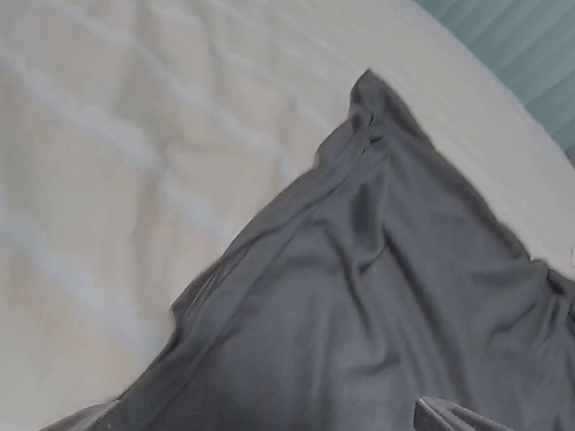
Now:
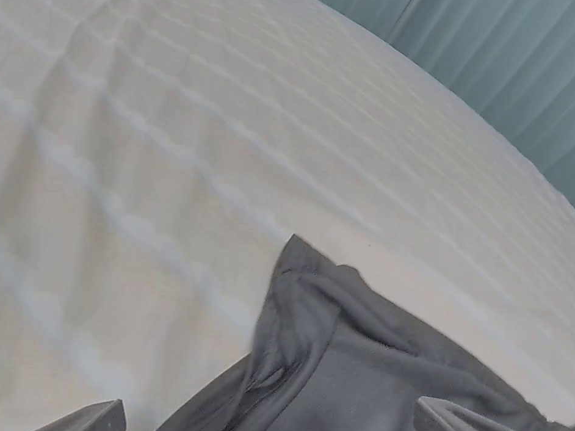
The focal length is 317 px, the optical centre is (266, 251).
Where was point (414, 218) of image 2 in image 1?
[418, 99]
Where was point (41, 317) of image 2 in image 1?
[191, 100]
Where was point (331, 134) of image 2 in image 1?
[351, 34]
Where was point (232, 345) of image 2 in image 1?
[318, 135]
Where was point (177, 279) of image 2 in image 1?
[275, 94]
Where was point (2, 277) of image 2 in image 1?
[155, 75]
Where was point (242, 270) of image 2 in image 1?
[313, 97]
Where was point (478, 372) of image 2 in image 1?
[473, 198]
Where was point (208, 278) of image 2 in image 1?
[294, 97]
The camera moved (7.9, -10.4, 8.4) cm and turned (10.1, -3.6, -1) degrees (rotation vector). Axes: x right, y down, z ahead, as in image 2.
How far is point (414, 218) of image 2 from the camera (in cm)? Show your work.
In image 1: (418, 99)
Lens distortion: too large to triangulate
Depth ≈ 32.7 cm
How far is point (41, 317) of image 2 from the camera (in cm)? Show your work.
In image 1: (191, 100)
Lens distortion: too large to triangulate
Depth ≈ 14.2 cm
